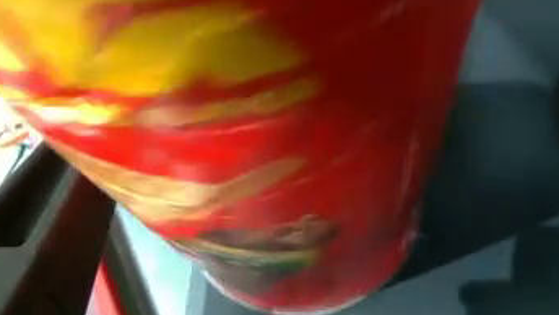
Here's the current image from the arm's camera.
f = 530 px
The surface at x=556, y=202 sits 16 cm from the camera.
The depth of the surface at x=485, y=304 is 15 cm.
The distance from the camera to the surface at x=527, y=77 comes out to 18 cm.
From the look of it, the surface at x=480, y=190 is 17 cm from the camera.
